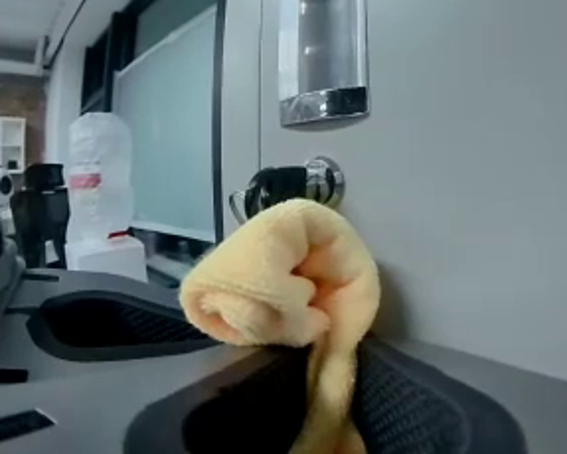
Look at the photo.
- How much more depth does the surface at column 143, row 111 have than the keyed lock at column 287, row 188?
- about 1920 mm
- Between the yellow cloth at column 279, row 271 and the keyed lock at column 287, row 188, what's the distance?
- about 33 mm
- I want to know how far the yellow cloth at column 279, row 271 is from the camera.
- about 98 mm
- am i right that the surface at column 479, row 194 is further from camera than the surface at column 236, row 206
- no
